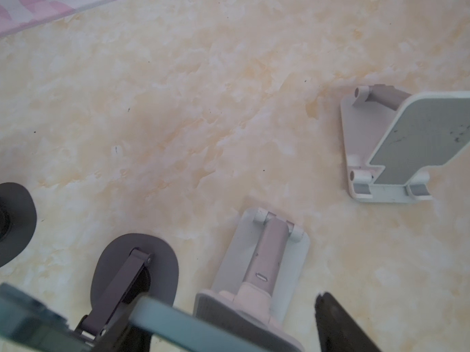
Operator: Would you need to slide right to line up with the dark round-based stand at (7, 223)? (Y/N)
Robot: N
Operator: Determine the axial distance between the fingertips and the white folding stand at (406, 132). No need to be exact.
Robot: 9 cm
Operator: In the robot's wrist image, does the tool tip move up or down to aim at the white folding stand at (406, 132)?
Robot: Up
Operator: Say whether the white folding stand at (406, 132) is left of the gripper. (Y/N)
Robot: N
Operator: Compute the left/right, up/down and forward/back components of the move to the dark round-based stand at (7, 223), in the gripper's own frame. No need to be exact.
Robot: Left by 23 cm / down by 6 cm / forward by 13 cm
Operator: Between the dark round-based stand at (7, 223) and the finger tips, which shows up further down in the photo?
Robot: The finger tips
